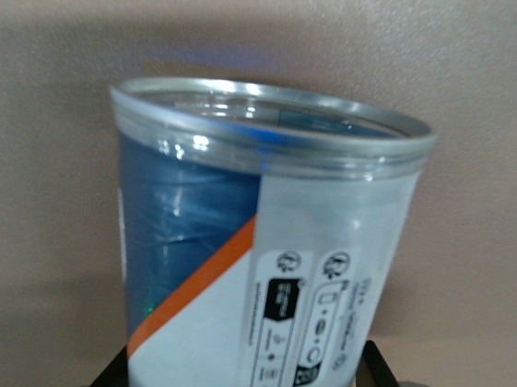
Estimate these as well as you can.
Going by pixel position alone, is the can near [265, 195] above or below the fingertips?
The can near [265, 195] appears above the fingertips in the photo.
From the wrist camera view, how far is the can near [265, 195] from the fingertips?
104 mm in a straight line.
